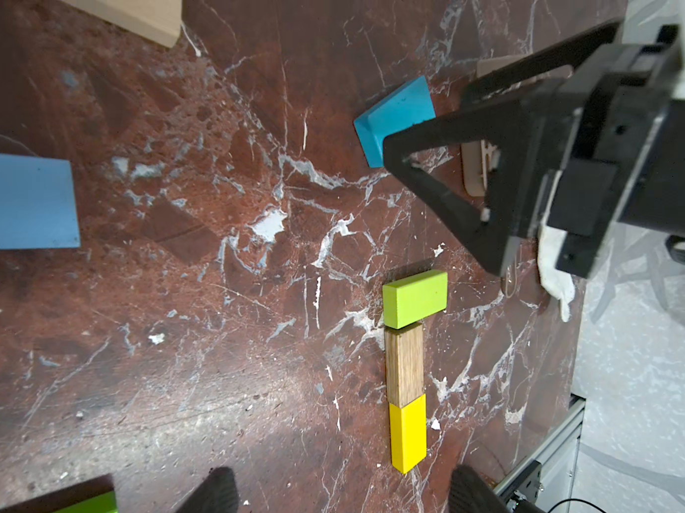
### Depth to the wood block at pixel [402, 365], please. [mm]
256 mm

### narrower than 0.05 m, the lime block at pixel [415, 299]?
yes

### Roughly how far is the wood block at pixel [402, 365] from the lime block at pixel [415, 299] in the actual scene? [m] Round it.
0.05 m

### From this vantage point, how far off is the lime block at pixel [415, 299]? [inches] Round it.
10 in

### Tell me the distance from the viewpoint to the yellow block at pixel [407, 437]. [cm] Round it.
27 cm

